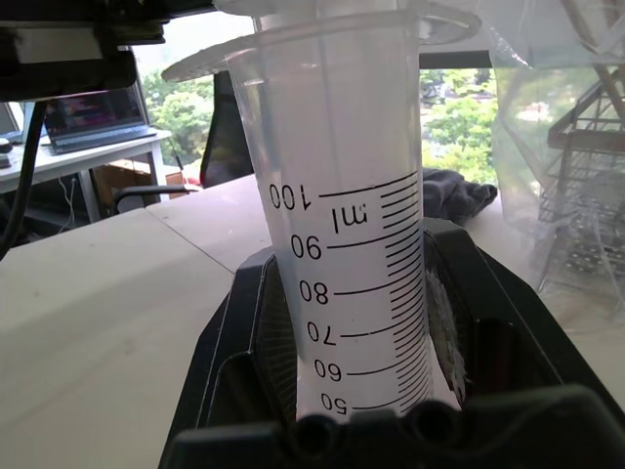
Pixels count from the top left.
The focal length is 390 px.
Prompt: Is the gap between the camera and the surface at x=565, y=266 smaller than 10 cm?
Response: No.

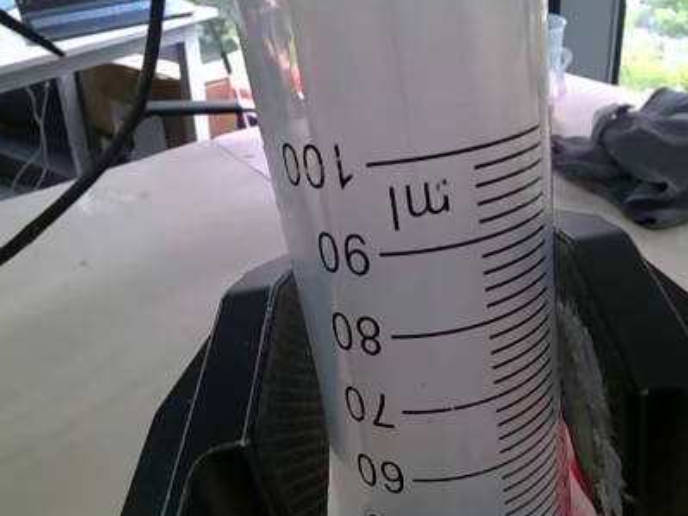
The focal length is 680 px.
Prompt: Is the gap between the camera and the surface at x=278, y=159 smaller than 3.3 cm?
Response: No.

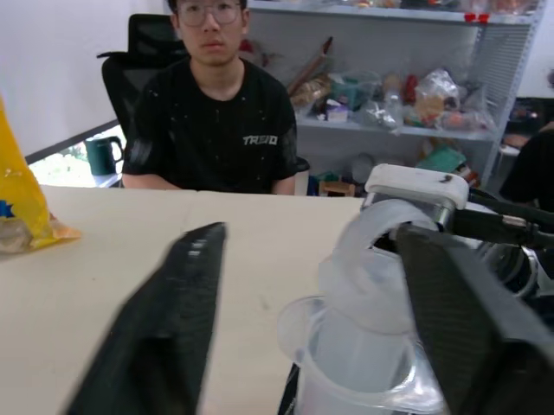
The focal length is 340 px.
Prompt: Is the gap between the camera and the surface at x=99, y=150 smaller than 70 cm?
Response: No.

